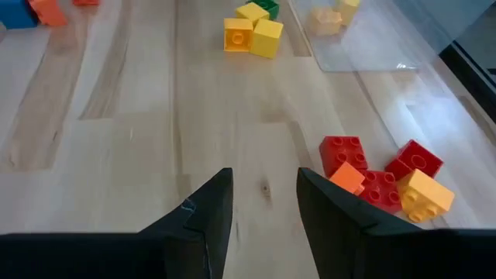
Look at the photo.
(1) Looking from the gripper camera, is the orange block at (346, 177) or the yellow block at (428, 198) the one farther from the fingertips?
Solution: The yellow block
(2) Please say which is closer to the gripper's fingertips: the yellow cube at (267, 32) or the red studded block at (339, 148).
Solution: The red studded block
